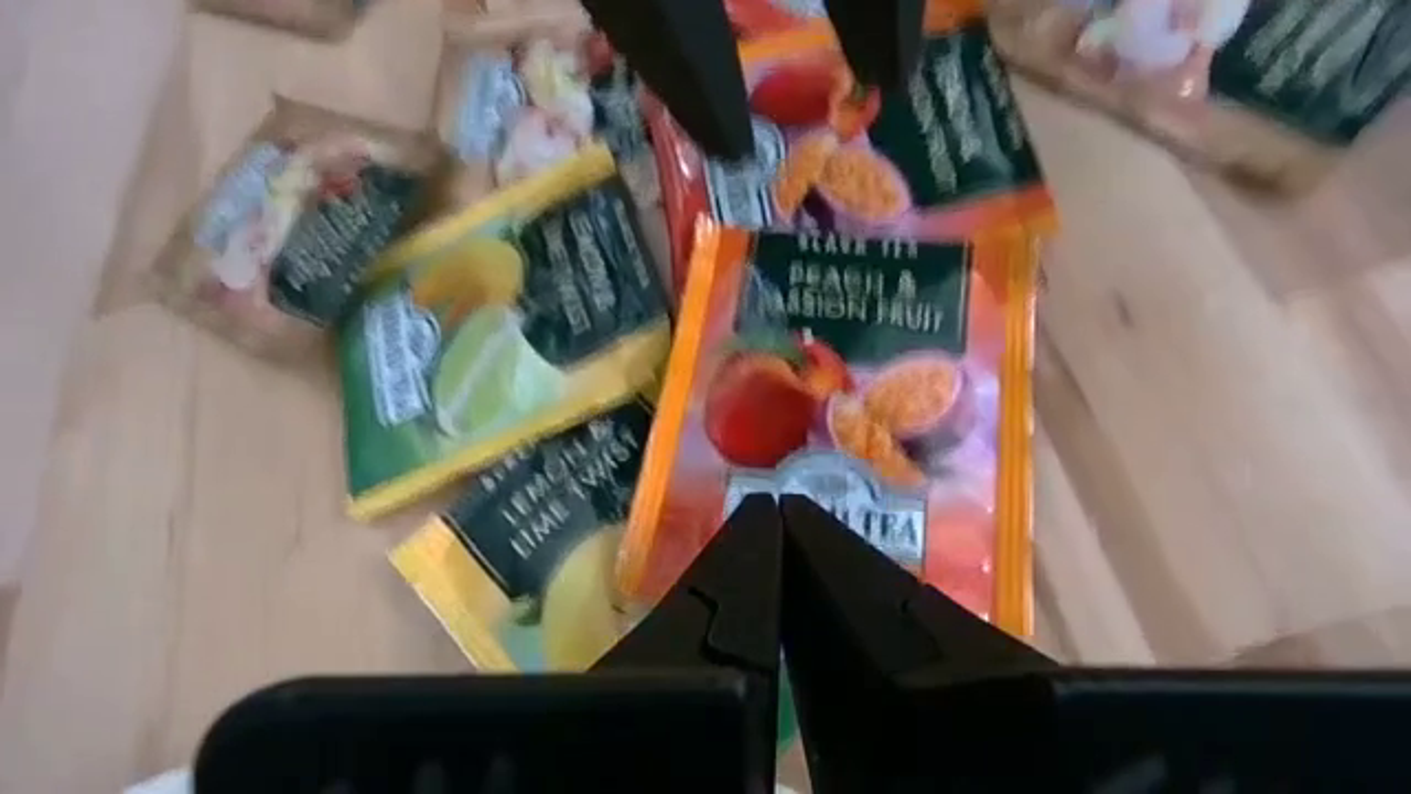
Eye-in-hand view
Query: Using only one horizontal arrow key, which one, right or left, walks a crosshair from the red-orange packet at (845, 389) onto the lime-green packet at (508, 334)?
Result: Left
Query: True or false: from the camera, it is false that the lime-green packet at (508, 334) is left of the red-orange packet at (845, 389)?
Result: False
